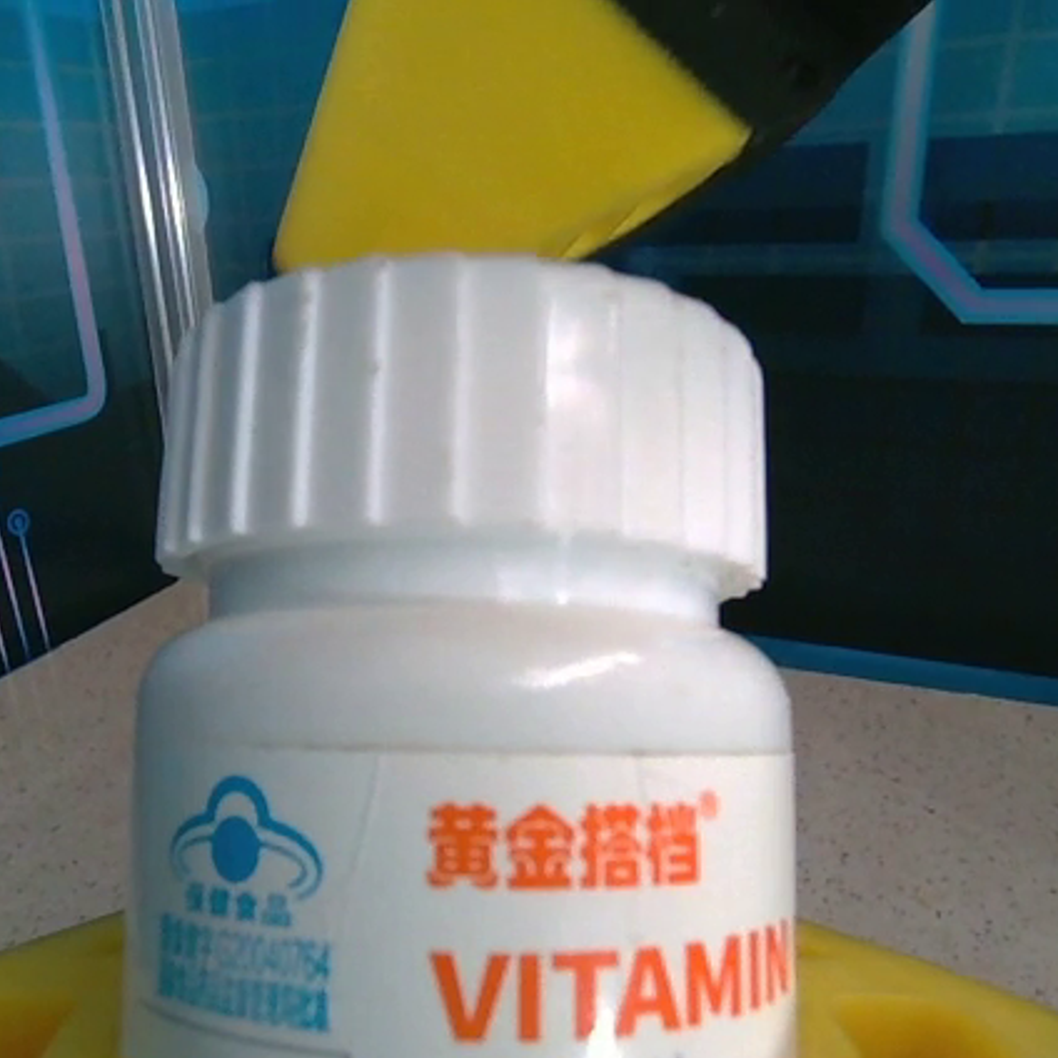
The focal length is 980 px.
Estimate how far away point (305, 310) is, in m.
0.052
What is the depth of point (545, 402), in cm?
4.9
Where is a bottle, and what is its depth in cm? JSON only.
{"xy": [462, 931], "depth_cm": 4.4}
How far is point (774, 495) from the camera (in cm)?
61.4
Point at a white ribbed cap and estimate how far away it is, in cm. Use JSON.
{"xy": [422, 397], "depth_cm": 4.9}
